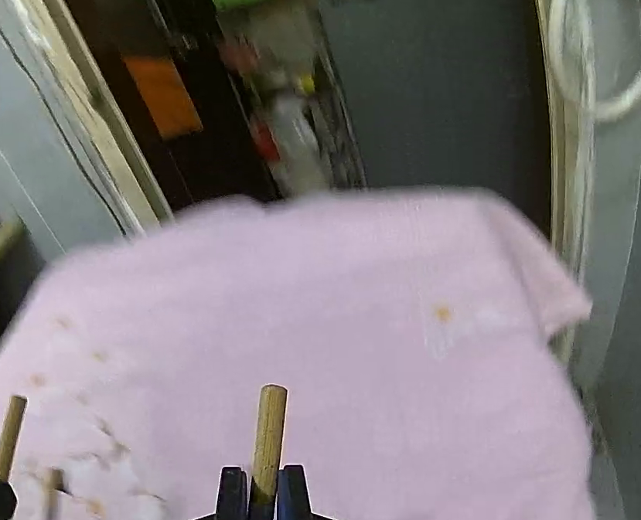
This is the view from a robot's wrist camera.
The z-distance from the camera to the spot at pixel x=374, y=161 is 1.09 metres.
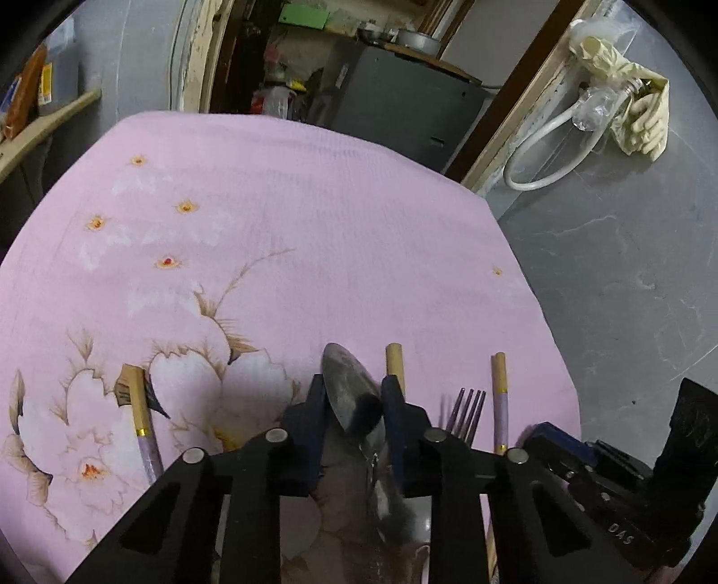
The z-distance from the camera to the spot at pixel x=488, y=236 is 0.28 metres.
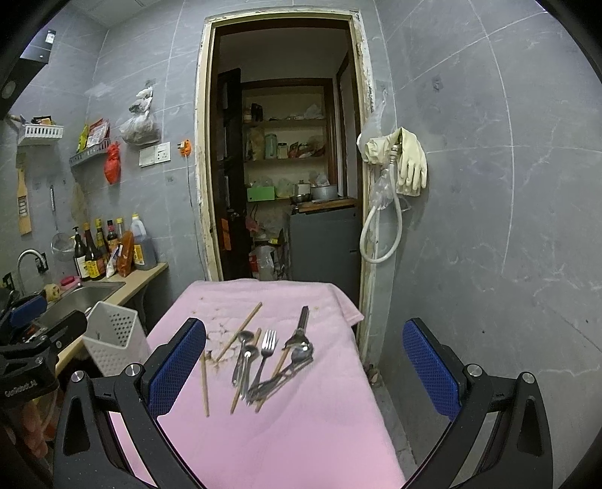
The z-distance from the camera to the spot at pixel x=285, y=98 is 1.94 metres.
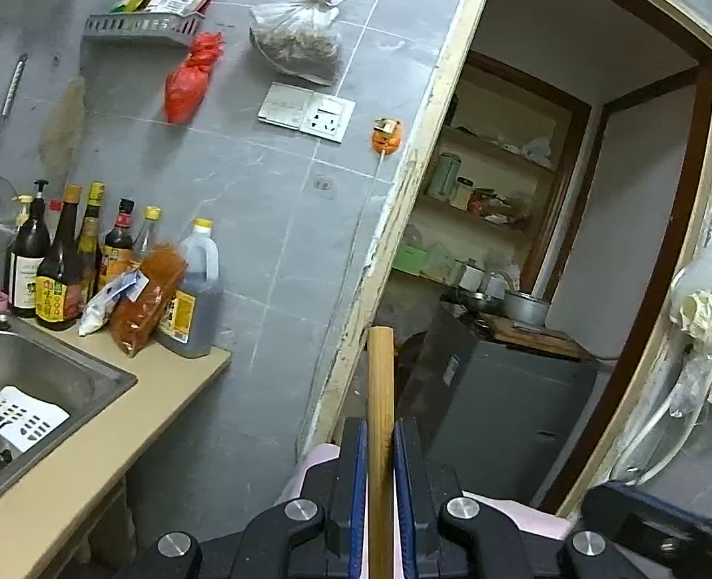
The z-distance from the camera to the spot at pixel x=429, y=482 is 0.09 metres.
